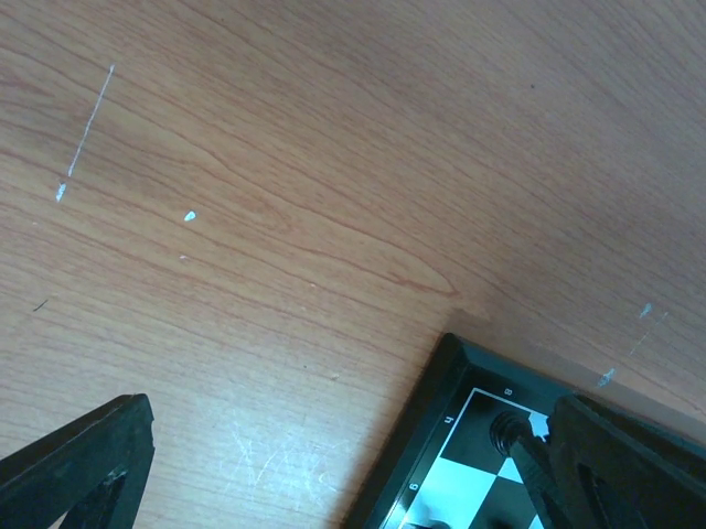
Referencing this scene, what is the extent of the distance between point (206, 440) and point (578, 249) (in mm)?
177

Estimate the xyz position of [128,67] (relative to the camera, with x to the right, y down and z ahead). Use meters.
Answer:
(-0.070, -0.063, 0.136)

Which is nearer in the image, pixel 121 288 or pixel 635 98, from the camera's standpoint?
pixel 121 288

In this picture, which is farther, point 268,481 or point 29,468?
point 268,481

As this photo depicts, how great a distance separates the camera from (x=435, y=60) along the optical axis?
15.9cm

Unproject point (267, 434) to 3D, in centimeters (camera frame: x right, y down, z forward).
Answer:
(-3.3, 6.8, 17.4)

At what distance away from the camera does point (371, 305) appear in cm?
17.3

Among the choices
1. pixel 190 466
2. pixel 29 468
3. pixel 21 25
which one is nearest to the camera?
pixel 29 468

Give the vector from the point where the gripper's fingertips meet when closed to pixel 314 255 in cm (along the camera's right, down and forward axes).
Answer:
(-1.3, -3.9, 6.8)

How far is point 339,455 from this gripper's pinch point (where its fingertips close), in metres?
0.100

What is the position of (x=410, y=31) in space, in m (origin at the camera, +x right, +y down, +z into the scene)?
(0.022, -0.085, 0.155)

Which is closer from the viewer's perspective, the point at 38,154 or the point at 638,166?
the point at 38,154

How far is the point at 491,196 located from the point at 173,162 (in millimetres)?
122

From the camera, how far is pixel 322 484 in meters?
0.185

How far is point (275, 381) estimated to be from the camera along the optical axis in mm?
170

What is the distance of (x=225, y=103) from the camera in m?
0.145

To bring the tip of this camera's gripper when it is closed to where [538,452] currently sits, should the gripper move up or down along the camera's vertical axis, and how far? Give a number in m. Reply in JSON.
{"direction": "down", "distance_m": 0.028}

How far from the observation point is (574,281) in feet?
0.640

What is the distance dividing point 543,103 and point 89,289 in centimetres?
18.5

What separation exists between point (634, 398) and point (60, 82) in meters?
0.282

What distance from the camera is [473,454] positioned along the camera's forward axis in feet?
0.591

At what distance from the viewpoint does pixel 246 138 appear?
149 millimetres

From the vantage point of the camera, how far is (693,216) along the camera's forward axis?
0.669 ft

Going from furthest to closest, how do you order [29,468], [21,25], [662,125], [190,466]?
[662,125], [190,466], [21,25], [29,468]

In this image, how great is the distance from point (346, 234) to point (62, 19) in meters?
0.112

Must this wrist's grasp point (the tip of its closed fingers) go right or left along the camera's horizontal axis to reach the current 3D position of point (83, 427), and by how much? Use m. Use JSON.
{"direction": "left", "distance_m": 0.047}

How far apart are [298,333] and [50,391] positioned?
0.089m
